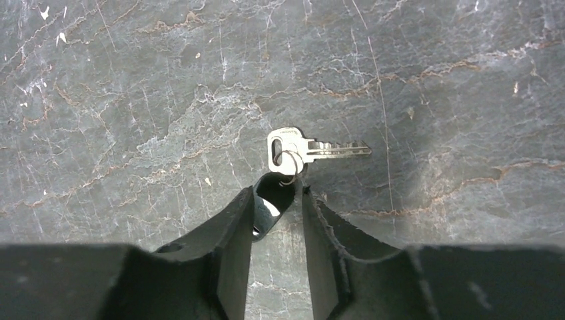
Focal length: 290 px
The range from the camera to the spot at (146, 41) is 18 cm.
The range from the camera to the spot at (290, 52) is 15 cm.
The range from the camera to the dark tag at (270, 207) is 15 cm.
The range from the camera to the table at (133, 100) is 19 cm.
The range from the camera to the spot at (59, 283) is 3 cm.
